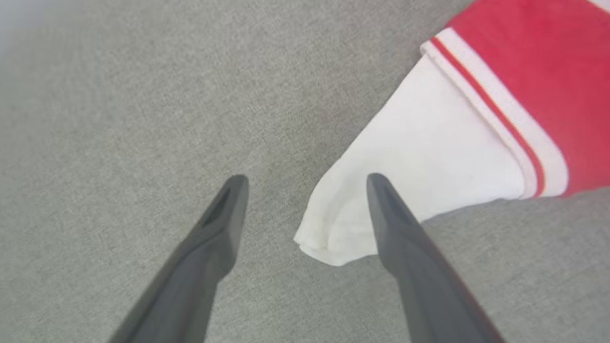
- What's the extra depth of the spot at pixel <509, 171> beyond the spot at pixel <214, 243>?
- Approximately 0.058 m
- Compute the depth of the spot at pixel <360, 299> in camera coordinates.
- Approximately 0.172 m
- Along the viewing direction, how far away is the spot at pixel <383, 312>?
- Approximately 0.170 m
